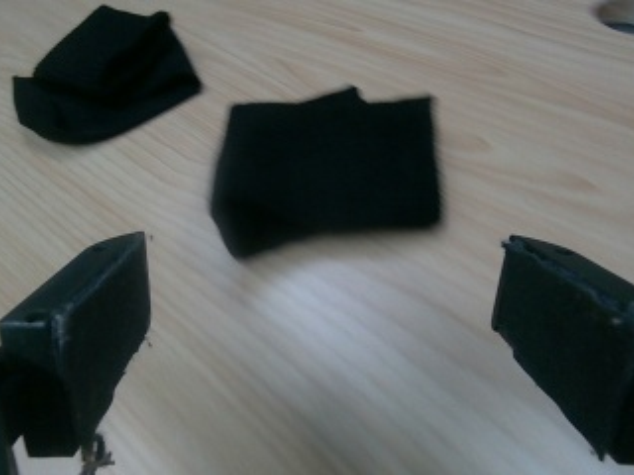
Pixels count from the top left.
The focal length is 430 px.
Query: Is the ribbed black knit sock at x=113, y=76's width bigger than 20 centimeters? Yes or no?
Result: no
